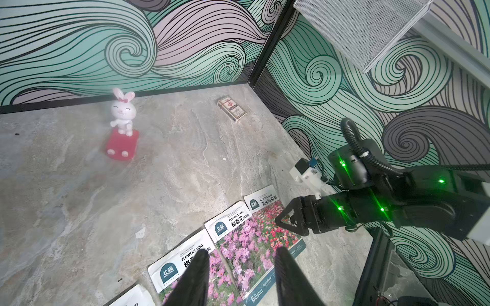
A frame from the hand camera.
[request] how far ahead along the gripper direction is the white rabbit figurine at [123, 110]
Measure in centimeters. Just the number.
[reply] 26.9
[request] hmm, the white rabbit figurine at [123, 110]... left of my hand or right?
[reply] left
